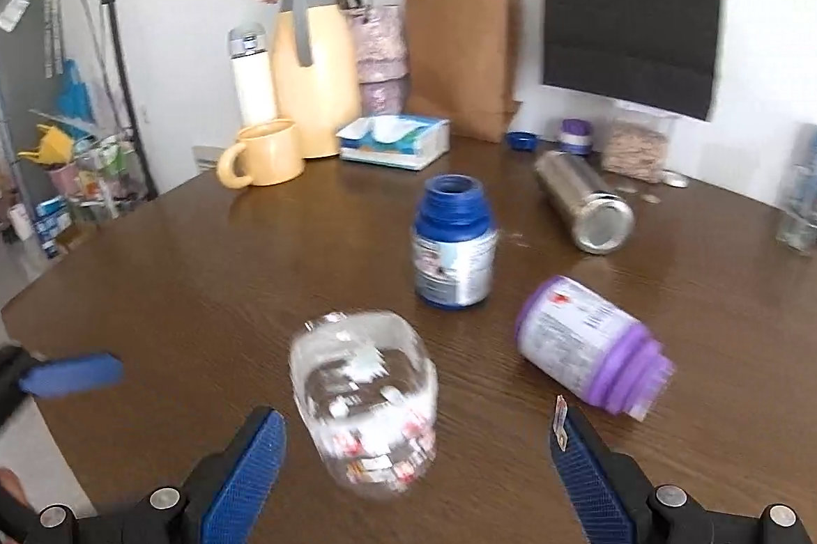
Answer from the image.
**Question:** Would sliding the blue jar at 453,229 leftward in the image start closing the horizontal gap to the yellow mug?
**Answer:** Yes

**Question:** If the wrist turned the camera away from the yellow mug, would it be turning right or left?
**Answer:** Right

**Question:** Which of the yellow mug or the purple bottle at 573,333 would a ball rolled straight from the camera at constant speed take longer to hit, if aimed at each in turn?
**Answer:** The yellow mug

